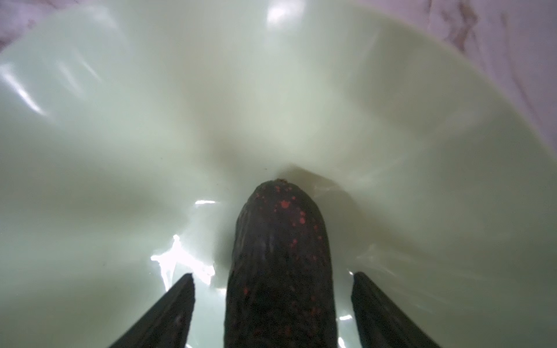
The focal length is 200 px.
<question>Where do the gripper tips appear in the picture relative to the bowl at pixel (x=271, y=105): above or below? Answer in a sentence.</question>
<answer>In the picture, the gripper tips are below the bowl at pixel (x=271, y=105).</answer>
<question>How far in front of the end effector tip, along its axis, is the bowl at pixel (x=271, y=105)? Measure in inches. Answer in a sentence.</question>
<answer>The axial distance from the jaws to the bowl at pixel (x=271, y=105) is 0.7 inches.</answer>
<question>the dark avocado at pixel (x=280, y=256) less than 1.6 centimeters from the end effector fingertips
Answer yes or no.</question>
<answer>no</answer>
